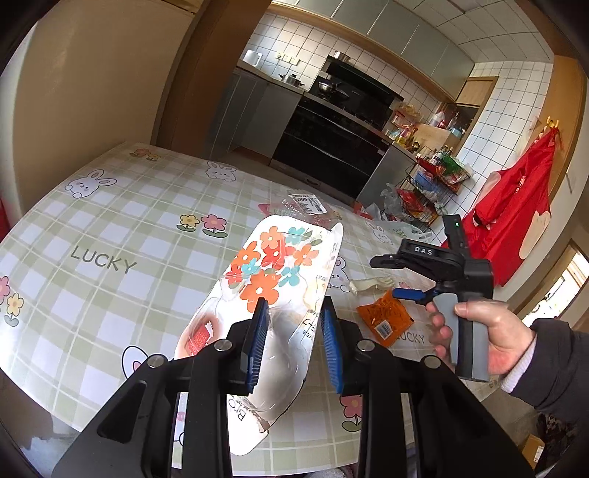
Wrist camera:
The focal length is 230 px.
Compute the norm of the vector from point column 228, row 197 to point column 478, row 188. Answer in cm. around 162.7cm
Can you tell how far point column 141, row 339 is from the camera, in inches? around 6.4in
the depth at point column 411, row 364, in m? around 0.066m
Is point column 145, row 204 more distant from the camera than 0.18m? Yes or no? yes
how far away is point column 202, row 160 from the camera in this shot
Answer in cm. around 48.2cm
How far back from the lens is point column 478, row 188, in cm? around 115.3cm
